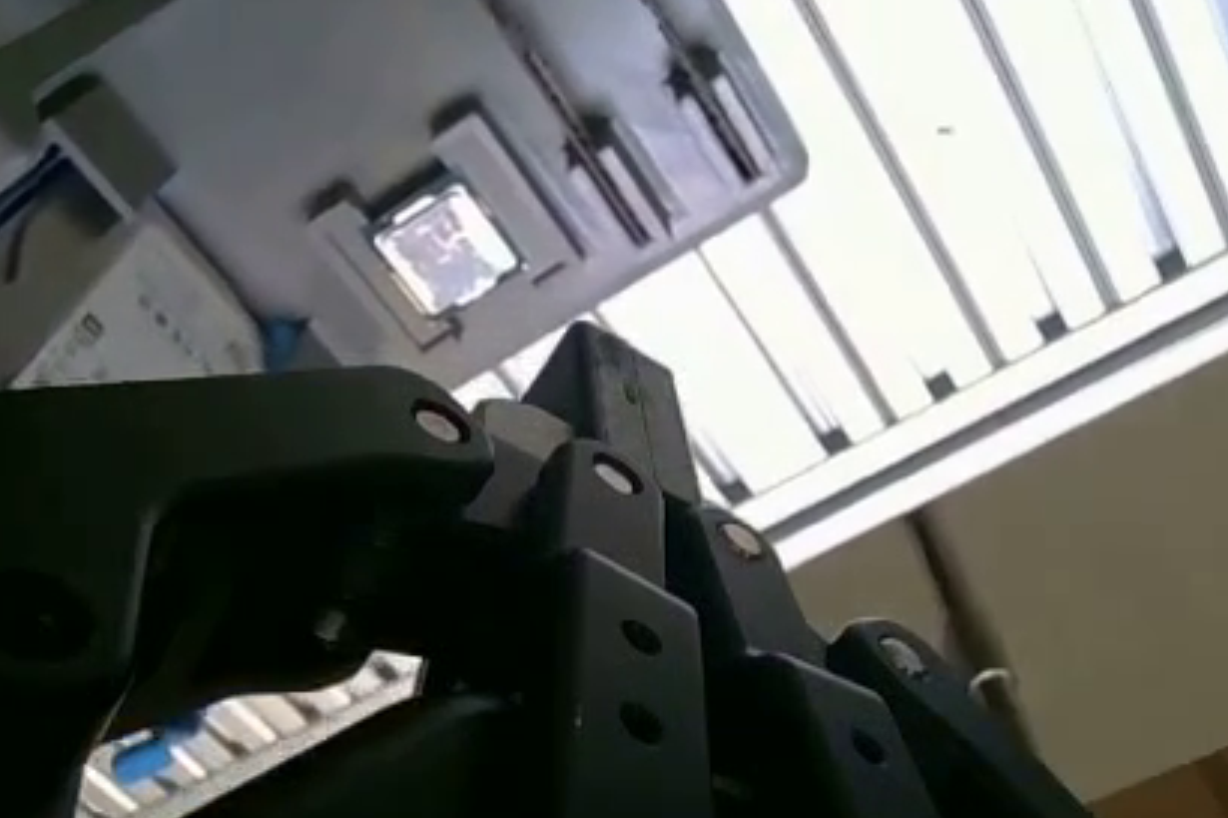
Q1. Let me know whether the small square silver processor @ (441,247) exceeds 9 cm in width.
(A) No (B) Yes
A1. (A) No

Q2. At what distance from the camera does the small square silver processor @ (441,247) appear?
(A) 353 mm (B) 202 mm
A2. (A) 353 mm

